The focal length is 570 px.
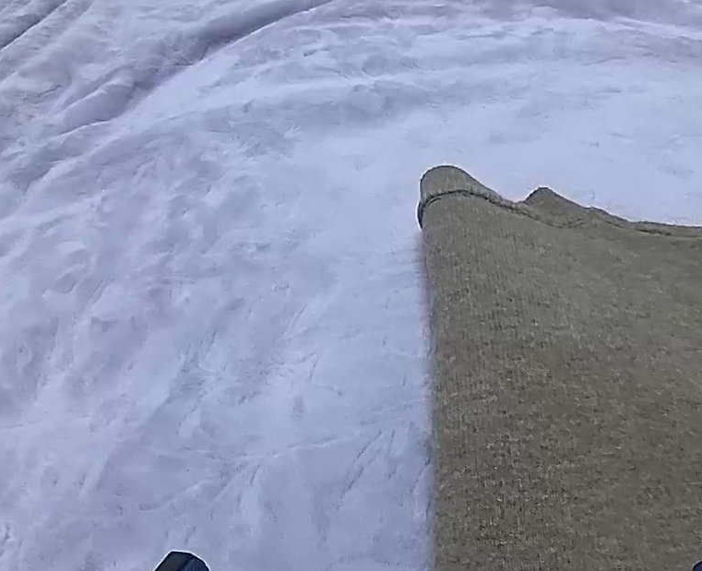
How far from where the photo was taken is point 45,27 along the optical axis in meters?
0.738

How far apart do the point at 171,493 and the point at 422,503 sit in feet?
0.343

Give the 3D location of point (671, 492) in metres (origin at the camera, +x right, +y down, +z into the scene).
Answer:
(0.096, 0.060, 0.144)

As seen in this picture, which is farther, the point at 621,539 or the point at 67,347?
the point at 67,347

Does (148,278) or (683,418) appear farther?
(148,278)

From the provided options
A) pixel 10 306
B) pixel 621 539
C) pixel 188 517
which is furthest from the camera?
pixel 10 306

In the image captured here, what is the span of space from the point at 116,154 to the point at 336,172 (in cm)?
18.7

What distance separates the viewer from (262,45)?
49.5 centimetres

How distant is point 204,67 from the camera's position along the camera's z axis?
511 mm

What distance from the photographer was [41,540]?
21.0cm

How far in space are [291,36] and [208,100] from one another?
0.345ft

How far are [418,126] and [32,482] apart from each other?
0.312 m

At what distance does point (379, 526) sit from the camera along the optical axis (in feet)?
0.635

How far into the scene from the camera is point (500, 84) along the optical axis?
1.303 feet

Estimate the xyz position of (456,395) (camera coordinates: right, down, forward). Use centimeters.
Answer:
(3.3, 3.5, 17.8)

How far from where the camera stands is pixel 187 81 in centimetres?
49.9

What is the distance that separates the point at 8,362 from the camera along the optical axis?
293 millimetres

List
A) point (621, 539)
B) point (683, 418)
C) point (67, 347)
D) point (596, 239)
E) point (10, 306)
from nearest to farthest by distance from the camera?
1. point (621, 539)
2. point (683, 418)
3. point (596, 239)
4. point (67, 347)
5. point (10, 306)

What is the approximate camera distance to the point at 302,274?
0.975ft

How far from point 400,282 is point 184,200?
16.6cm

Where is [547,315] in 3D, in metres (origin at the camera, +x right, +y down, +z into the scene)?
(0.068, 0.009, 0.190)

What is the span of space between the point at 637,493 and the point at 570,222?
144 mm
